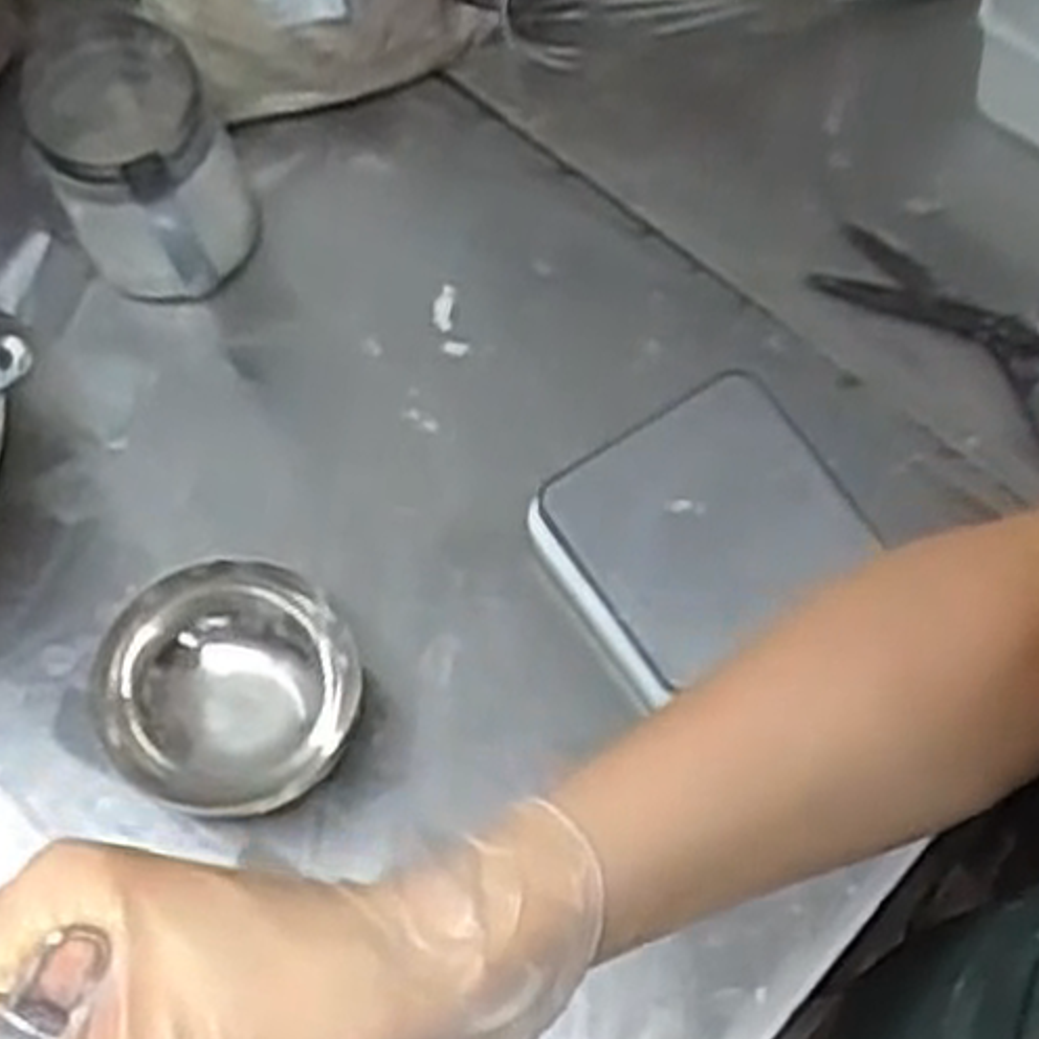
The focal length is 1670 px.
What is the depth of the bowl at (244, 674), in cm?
73.7
